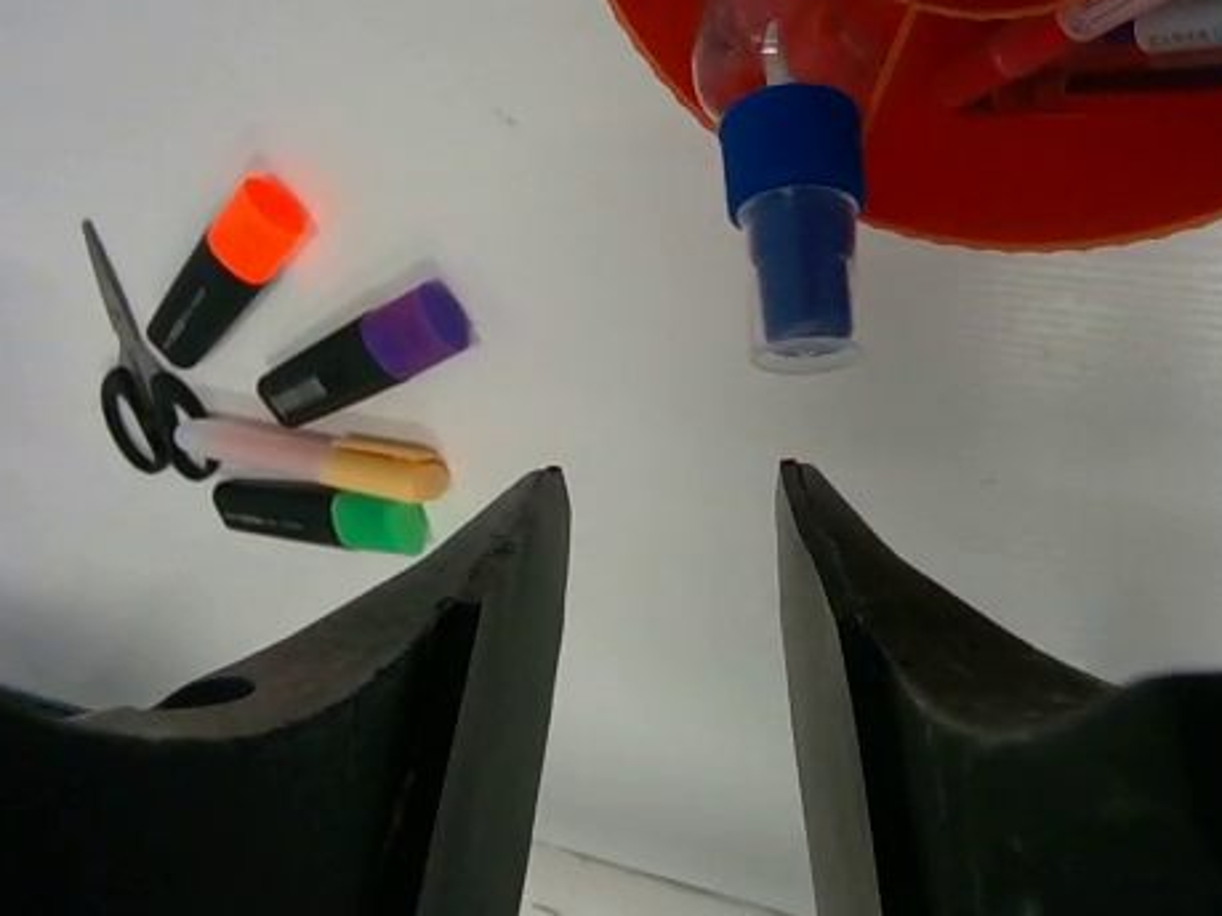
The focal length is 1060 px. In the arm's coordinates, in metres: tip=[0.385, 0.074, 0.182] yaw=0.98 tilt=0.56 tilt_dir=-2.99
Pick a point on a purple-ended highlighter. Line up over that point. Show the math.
Purple-ended highlighter: at (416, 328)
Where the gripper would land: (915, 175)
Error right in the picture ≈ -0.157 m
Error up in the picture ≈ -0.064 m
Picture right, in the arm's axes = (cos(yaw), sin(yaw)) = (cos(0.98), sin(0.98)) = (0.557, 0.830)
Picture up, in the arm's axes = (-sin(yaw), cos(yaw)) = (-0.830, 0.557)
Move = error right · picture right + error up · picture up = -0.157 · (0.557, 0.830) + (-0.064) · (-0.830, 0.557) = (-0.034, -0.166) m
Goal = tip + move = (0.385, 0.074) + (-0.034, -0.166) = (0.351, -0.092) m
Length of the move = √((-0.034)² + (-0.166)²) = 0.169 m
Lined up already (within 0.02 m)? 0.169 ≥ 0.02, so no
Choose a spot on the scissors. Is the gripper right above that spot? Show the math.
Scissors: at (145, 400)
Where the gripper would land: (915, 175)
Error right in the picture ≈ -0.319 m
Error up in the picture ≈ -0.133 m
Picture right, in the arm's axes = (cos(yaw), sin(yaw)) = (cos(0.98), sin(0.98)) = (0.557, 0.830)
Picture up, in the arm's axes = (-sin(yaw), cos(yaw)) = (-0.830, 0.557)
Move = error right · picture right + error up · picture up = -0.319 · (0.557, 0.830) + (-0.133) · (-0.830, 0.557) = (-0.067, -0.339) m
Goal = tip + move = (0.385, 0.074) + (-0.067, -0.339) = (0.318, -0.265) m
Length of the move = √((-0.067)² + (-0.339)²) = 0.346 m
Lined up (within 0.02 m)? 0.346 ≥ 0.02, so no
